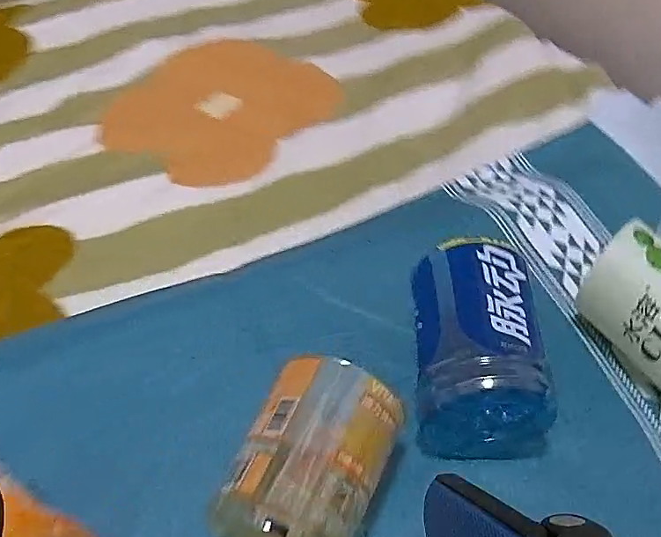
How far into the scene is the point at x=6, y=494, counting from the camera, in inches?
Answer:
Somewhere near 9.1 inches.
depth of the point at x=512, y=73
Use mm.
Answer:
761 millimeters from the camera.
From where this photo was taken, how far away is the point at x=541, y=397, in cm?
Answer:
Somewhere near 26.8 centimeters.
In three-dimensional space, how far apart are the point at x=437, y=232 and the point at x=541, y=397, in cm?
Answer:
15.2 centimeters
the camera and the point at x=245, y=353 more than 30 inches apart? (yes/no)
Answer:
No
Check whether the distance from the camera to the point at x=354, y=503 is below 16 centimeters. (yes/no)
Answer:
No
